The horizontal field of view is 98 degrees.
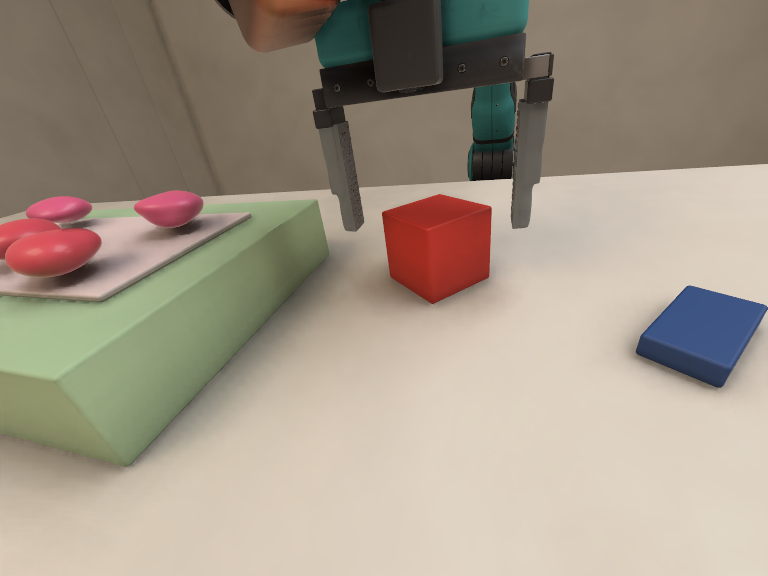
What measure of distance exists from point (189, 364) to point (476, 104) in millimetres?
861

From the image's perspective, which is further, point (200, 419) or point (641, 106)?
point (641, 106)

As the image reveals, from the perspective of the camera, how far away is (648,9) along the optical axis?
5.109 ft

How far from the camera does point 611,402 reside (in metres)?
0.160

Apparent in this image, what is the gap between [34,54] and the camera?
1614 mm

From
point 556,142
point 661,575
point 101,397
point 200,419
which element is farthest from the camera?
point 556,142

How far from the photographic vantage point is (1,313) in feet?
0.624

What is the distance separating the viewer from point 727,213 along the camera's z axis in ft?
1.058

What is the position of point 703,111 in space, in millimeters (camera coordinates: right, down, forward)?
(1600, -884, 1685)

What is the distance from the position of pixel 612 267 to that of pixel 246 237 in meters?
0.284

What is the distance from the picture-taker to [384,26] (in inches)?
6.16

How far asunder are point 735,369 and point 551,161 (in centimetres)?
213.5

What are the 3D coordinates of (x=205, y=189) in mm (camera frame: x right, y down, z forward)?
(-1381, -762, 2602)

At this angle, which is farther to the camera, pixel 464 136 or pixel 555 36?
pixel 464 136

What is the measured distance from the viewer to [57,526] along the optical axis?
0.142m

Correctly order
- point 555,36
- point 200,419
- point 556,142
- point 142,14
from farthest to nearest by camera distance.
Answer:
point 142,14 → point 556,142 → point 555,36 → point 200,419

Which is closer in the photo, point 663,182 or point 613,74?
point 663,182

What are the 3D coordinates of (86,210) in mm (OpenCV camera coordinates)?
(-285, -74, 323)

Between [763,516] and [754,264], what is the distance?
0.696 ft

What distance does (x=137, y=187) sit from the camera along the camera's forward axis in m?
2.104

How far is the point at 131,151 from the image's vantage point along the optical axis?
2.062 metres

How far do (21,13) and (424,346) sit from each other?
254.8 centimetres

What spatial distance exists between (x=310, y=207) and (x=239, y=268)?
110mm
